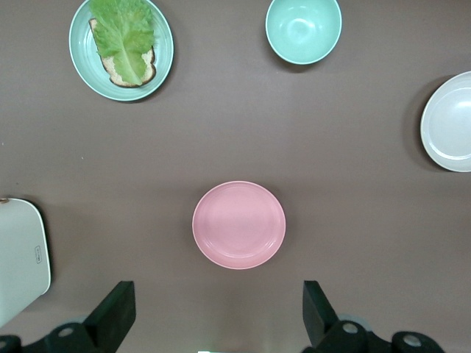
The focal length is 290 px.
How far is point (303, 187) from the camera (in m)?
0.61
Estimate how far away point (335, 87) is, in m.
0.57
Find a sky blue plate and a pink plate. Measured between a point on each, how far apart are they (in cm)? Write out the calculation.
Sky blue plate: at (303, 29), depth ≈ 53.5 cm
Pink plate: at (239, 223), depth ≈ 62.5 cm
Difference across the image ≈ 40.0 cm
Depth difference = 62.5 - 53.5 = 9.0 cm
Straight-line distance = √(difference across the image² + depth difference²) = √(40.0² + 9.0²) = 41.0 cm
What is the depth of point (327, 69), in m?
0.56
